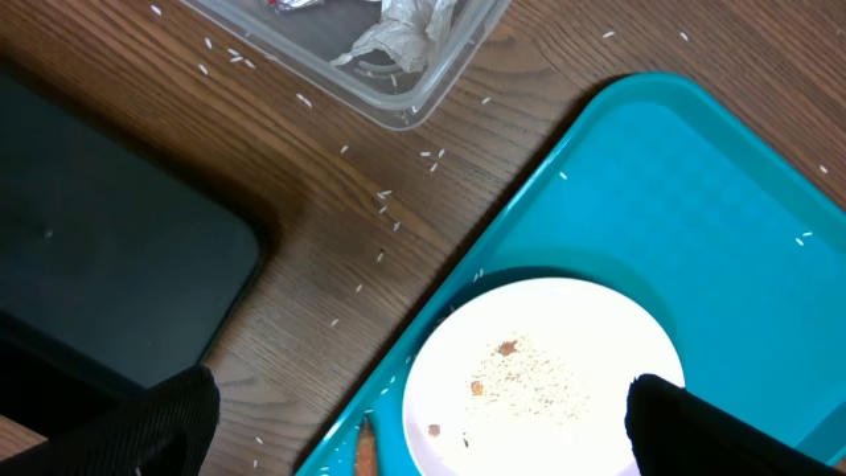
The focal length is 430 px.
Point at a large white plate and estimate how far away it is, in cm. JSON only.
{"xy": [574, 315], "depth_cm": 28.4}
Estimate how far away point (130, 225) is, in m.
0.271
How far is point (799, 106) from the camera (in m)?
0.268
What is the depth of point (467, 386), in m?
0.292
